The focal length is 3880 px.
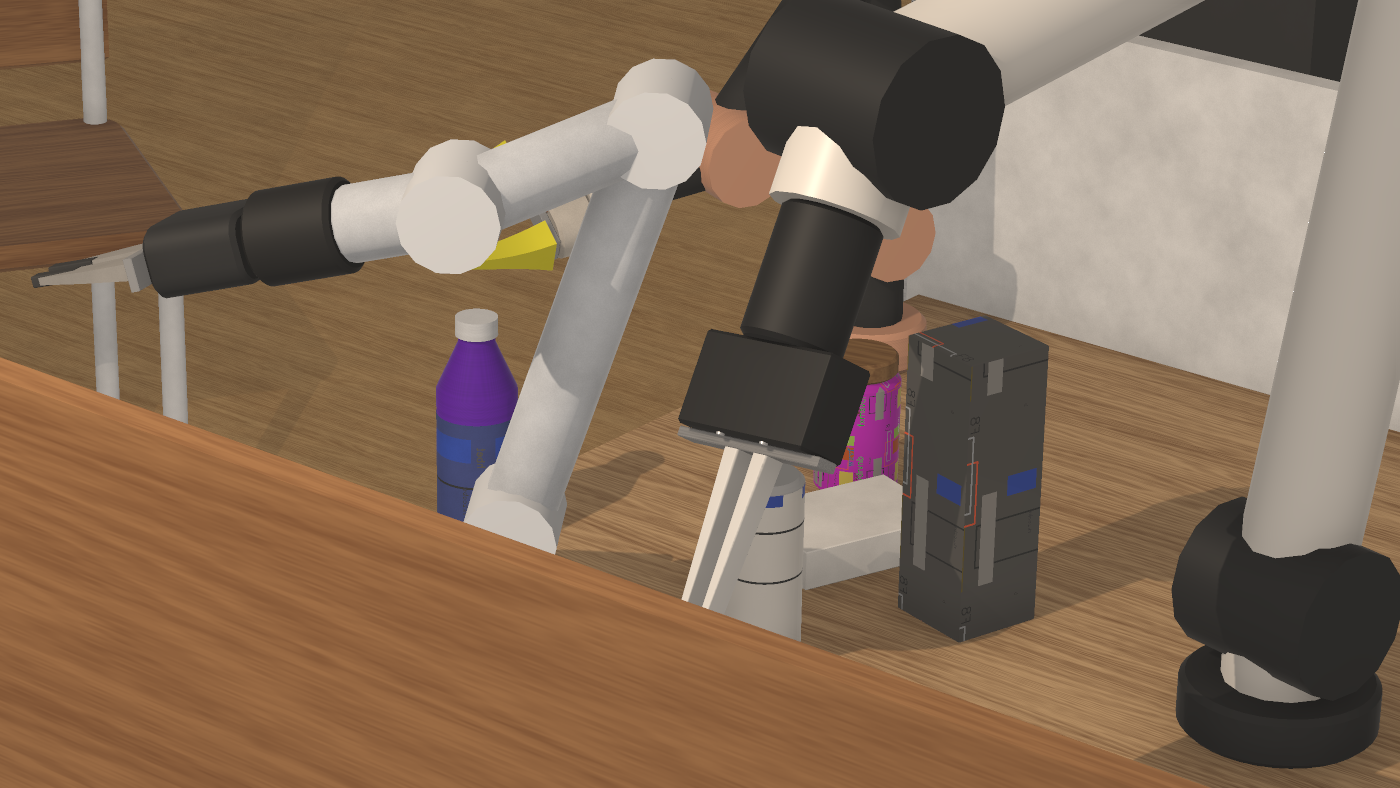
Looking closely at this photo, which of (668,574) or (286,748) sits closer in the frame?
(286,748)

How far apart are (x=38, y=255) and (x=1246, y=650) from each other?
213.0 centimetres

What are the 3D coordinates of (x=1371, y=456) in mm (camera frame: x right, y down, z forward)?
(420, 39, 2427)

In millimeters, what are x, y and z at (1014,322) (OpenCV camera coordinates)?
(257, -58, 3165)

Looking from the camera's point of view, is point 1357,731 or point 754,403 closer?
point 754,403

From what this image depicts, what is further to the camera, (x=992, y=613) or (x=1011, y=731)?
(x=992, y=613)

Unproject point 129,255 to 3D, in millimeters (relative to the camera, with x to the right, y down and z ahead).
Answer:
(-347, -84, 2357)

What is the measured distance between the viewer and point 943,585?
2615 mm

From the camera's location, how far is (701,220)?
5.710 metres

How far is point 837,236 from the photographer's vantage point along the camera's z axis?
6.993 feet

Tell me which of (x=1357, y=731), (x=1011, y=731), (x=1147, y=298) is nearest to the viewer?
(x=1011, y=731)

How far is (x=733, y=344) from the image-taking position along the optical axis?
2.158 m

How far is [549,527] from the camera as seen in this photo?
2.379 meters

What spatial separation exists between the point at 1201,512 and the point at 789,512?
42.4cm

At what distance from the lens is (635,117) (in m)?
2.274

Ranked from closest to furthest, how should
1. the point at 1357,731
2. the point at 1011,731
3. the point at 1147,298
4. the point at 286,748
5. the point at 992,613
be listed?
the point at 1011,731 < the point at 286,748 < the point at 1357,731 < the point at 992,613 < the point at 1147,298

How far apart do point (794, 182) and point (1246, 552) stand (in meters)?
0.482

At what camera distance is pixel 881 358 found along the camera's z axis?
2.798 metres

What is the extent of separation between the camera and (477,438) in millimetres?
2685

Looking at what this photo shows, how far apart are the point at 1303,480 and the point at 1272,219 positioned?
1.943ft

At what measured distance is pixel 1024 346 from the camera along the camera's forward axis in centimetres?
257.1

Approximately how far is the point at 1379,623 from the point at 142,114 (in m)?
3.932

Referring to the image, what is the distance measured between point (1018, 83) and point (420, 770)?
1.929 feet
